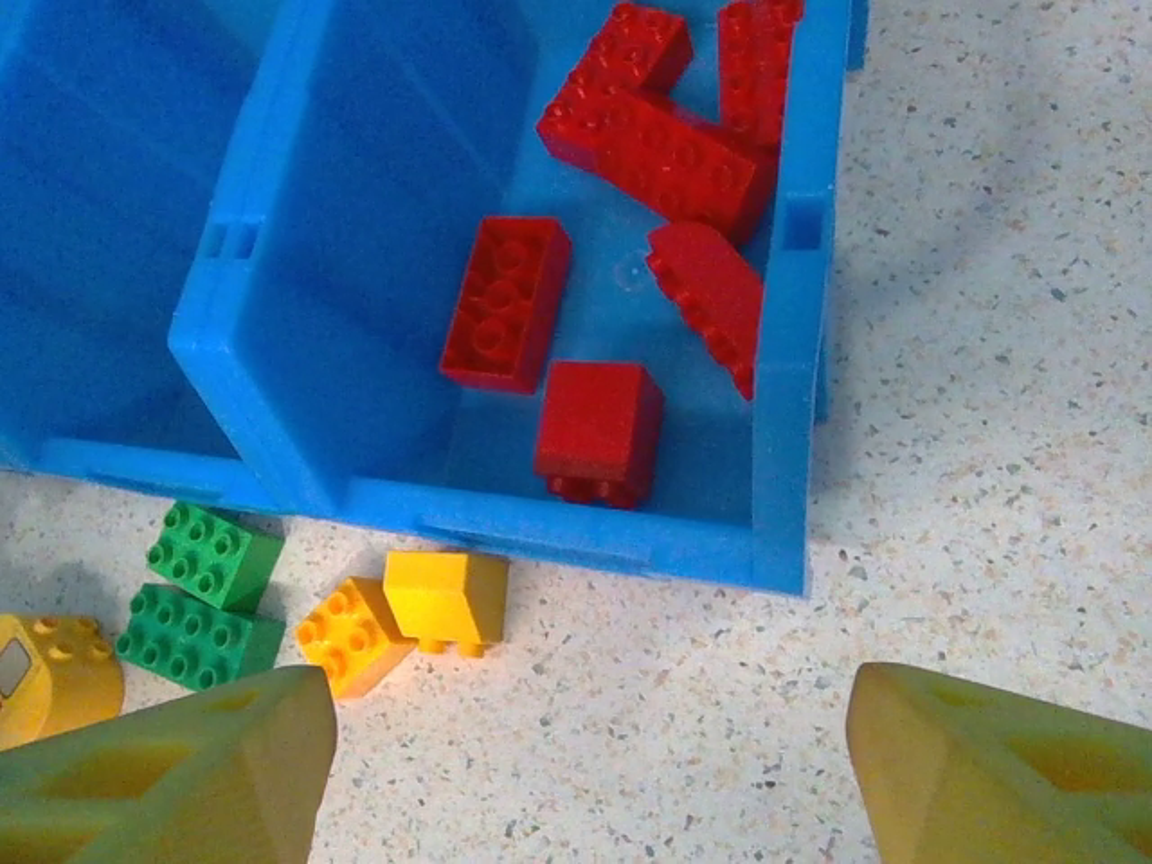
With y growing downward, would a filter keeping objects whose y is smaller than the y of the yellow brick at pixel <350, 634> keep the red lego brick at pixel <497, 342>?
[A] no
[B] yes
B
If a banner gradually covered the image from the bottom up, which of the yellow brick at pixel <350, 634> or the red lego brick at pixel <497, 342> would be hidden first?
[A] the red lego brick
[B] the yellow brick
B
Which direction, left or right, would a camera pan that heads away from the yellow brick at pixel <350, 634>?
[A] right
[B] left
A
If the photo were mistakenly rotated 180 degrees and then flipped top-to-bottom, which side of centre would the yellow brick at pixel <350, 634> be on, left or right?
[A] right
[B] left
A
